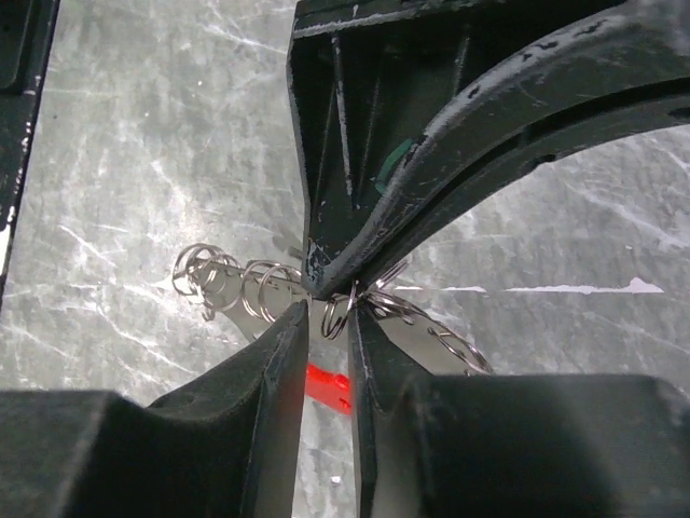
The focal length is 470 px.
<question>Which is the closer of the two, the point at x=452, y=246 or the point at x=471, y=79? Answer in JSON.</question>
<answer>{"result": "point at x=471, y=79"}</answer>
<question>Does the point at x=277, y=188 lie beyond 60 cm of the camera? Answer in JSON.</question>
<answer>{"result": false}</answer>
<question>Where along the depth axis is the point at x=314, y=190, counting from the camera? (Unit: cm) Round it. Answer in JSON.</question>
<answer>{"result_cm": 15}</answer>
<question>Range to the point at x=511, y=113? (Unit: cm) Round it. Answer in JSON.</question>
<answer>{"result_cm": 9}</answer>
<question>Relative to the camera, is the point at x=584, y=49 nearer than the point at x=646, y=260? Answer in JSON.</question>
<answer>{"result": true}</answer>
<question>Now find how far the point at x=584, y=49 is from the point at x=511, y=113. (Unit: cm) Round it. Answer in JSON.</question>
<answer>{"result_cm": 2}</answer>
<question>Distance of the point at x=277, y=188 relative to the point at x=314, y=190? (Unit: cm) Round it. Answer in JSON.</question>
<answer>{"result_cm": 18}</answer>
